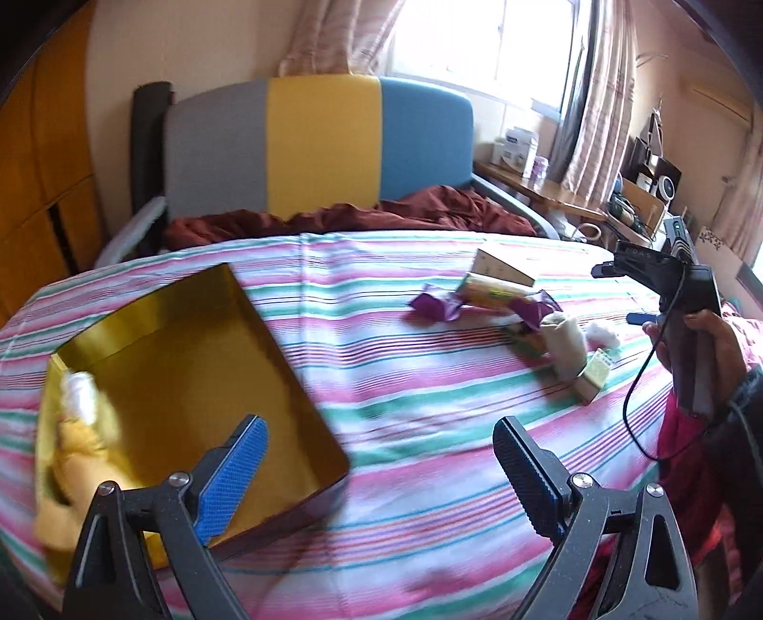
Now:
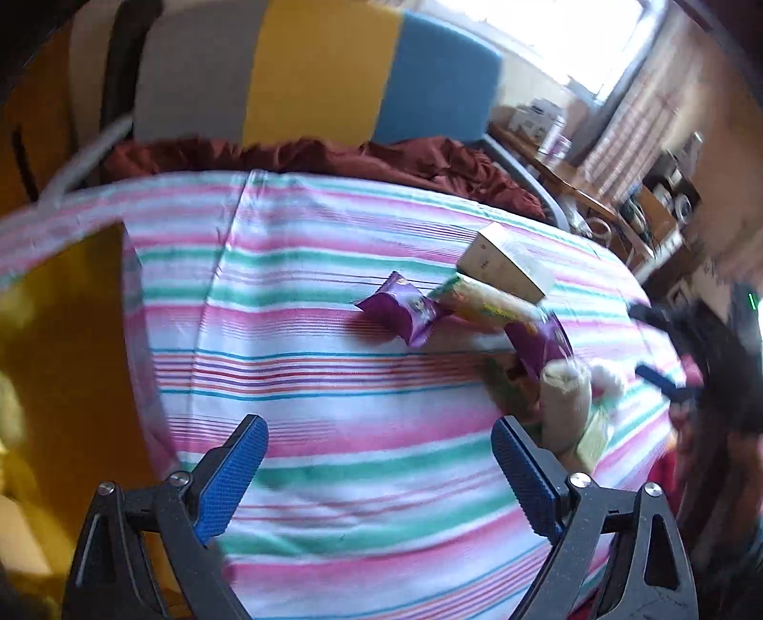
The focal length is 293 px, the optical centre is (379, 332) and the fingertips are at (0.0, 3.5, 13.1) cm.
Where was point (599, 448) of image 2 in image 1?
[603, 373]
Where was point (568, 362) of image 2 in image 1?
[557, 313]
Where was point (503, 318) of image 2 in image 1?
[506, 297]
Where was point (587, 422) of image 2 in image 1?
[587, 355]
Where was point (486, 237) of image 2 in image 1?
[484, 250]
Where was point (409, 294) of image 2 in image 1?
[440, 292]
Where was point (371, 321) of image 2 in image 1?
[418, 314]
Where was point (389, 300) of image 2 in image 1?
[428, 297]
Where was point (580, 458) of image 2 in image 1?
[587, 378]
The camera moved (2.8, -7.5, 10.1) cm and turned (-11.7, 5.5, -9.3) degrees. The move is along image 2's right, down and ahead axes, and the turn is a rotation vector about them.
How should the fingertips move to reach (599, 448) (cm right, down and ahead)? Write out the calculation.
In image 1: (603, 373)
Lens distortion: too large to triangulate
Estimated depth ~ 19.0 cm
Right of the camera ~ 19.4 cm
Down from the camera ~ 10.3 cm
From the fingertips = (right, down, depth) - fingertips = (19.4, 10.3, 19.0) - (0.0, 3.5, 13.1) = (19.4, 6.8, 5.9) cm
If I closed now, would that point be between the fingertips? no
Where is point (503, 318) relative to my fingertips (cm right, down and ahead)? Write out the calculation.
In image 1: (506, 297)
Lens distortion: small
Corrected for the turn = (506, 297) rotated by (11.7, -5.5, 9.3) degrees = (487, 256)
Parallax in y = 256 - 318 = -62 px
Pixels from centre = 256 - 332 = -76 px
Depth = (focal length * move down - pixels from centre * move ahead) / parallax = (293 * (-7.5) - (-76) * 10.1) / (-62) = (-2197.5 - (-767.6)) / (-62) = -1429.9 / (-62) = 23.1 cm
Right of the camera ~ 10.4 cm
Down from the camera ~ -1.1 cm
From the fingertips = (right, down, depth) - fingertips = (10.4, -1.1, 23.1) - (0.0, 3.5, 13.1) = (10.4, -4.6, 10.0) cm
If I closed now, would that point be between the fingertips? no
